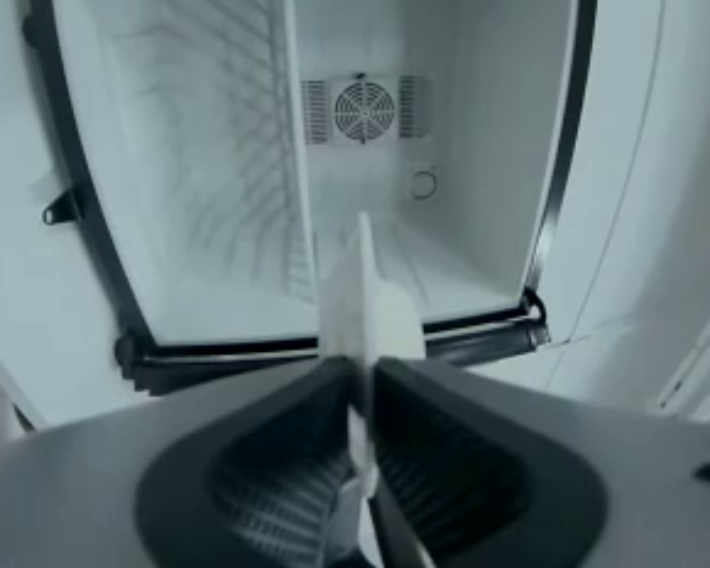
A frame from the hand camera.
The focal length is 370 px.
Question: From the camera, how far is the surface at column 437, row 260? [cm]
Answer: Around 47.7 cm.

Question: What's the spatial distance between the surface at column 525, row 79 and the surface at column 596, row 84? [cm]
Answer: ~89.9 cm

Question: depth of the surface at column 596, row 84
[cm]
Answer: Roughly 88.0 cm from the viewpoint.

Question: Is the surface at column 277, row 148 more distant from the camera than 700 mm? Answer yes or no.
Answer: no

